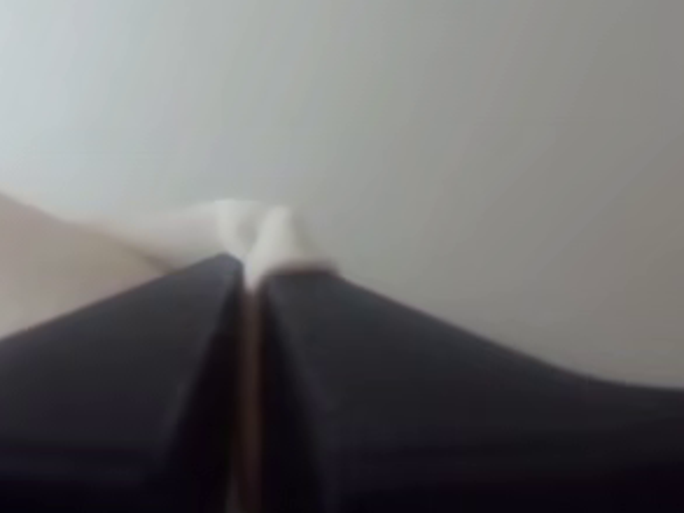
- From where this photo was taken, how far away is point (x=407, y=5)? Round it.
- 70 cm
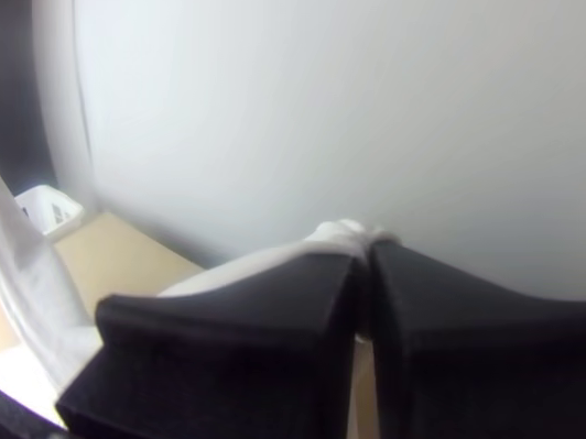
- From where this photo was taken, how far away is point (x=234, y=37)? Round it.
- 59 cm
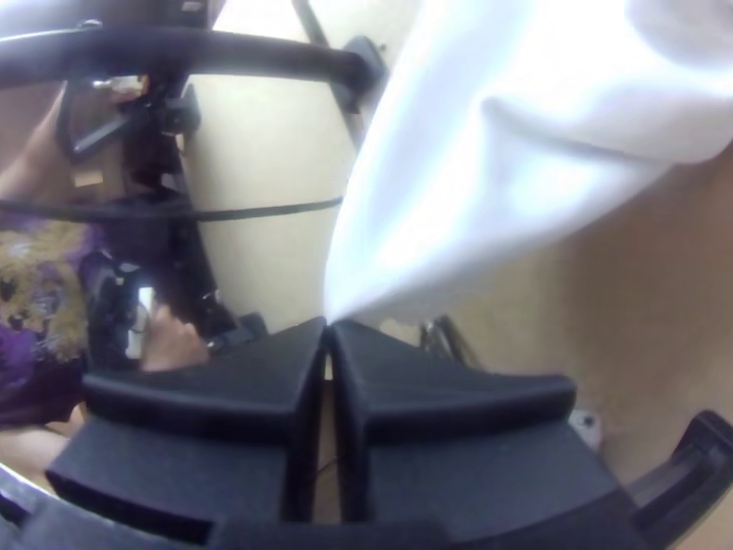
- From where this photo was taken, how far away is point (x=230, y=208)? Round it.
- 45 cm
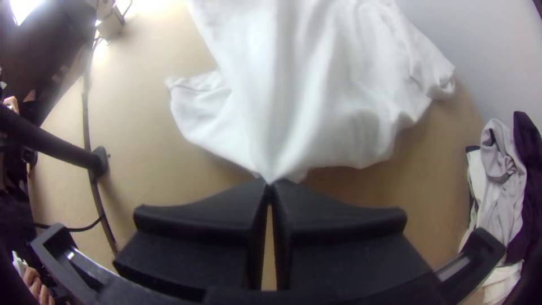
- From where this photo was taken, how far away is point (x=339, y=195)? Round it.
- 21 cm
